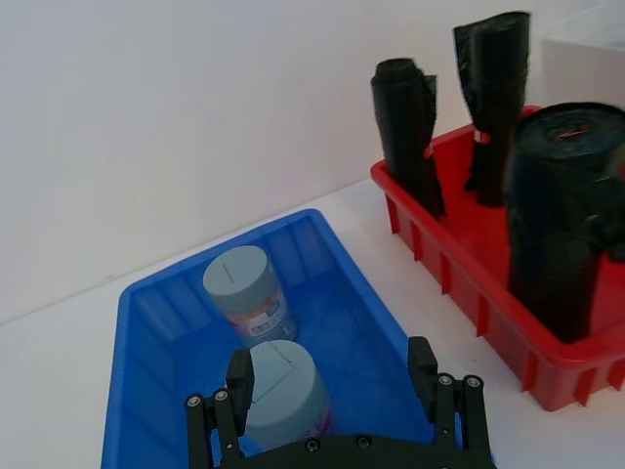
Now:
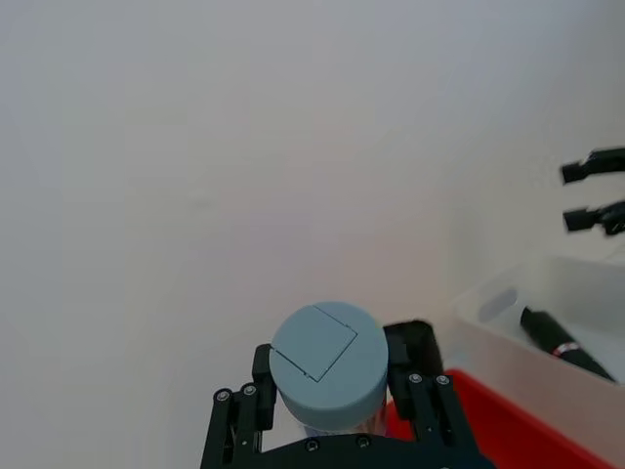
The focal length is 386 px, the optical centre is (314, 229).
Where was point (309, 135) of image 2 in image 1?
out of view
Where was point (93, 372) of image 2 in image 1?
[89, 52]
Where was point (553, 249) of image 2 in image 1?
out of view
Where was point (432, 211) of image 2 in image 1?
out of view
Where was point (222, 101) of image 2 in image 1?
out of view
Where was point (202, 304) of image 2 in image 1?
out of view
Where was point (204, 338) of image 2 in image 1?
[223, 32]
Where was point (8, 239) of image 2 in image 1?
out of view
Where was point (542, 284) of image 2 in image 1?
out of view
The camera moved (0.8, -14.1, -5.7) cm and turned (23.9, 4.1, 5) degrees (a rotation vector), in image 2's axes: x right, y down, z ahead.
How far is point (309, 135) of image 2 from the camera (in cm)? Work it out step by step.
Match in image 1: out of view, so can't triangulate
Depth ≈ 46.4 cm
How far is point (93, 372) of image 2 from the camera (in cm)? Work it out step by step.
Match in image 1: (89, 52)
Lens distortion: small
Corrected for the turn = (89, 52) rotated by (-23.9, -4.1, -5) degrees = (64, 240)
Parallax in y = 240 - 372 = -132 px
Pixels from centre = 240 - 229 = 11 px
Depth = (focal length · move down - pixels from centre · move ahead) / parallax = (386 · (-14.1) - 11 · (-5.7)) / (-132) = (-5442.6 - (-62.7)) / (-132) = -5379.9 / (-132) = 40.8 cm
